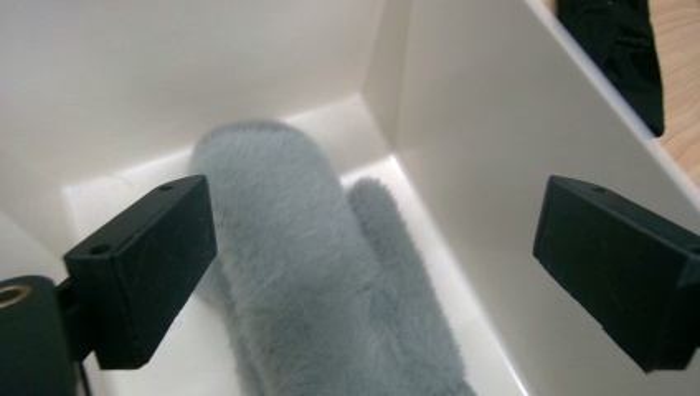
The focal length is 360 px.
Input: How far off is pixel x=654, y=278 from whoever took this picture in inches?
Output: It's 2.4 inches away.
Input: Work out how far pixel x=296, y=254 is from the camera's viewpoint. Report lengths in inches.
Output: Estimated at 7.6 inches.
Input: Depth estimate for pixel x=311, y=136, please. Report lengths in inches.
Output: Pixel x=311, y=136 sits about 10.0 inches away.
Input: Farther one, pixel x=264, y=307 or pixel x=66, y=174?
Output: Pixel x=66, y=174, it's more distant.
